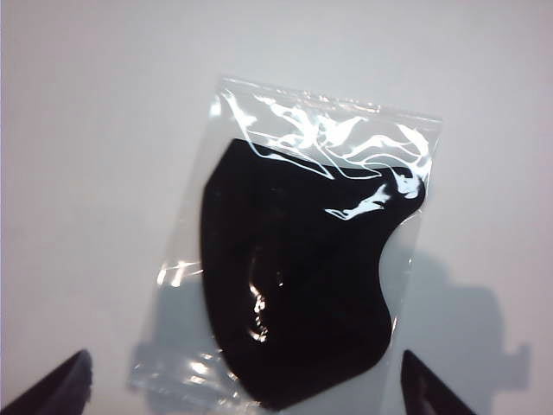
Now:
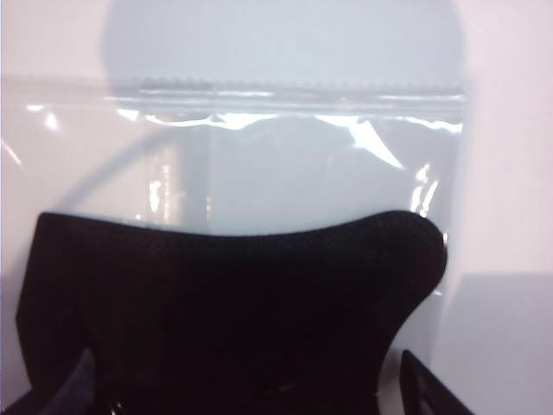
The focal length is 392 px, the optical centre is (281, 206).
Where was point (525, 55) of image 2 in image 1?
[534, 113]
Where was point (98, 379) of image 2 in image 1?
on the gripper
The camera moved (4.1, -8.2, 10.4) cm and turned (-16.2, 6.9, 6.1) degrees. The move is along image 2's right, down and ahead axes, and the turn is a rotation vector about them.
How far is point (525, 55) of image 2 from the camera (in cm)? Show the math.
In image 1: (534, 113)
Lens distortion: small
Without the rotation = (534, 113) rotated by (16.2, -6.9, -6.1) degrees = (480, -31)
Disparity in y = -31 - 55 = -86 px
Pixels from centre = -31 - 206 = -237 px
Depth = (focal length * move down - pixels from centre * move ahead) / disparity = (392 * (-8.2) - (-237) * 10.4) / (-86) = (-3214.4 - (-2464.8)) / (-86) = -749.6 / (-86) = 8.7 cm
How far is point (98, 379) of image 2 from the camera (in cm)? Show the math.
In image 1: it moves with the camera, so can't triangulate
Depth by eye: about 8.3 cm
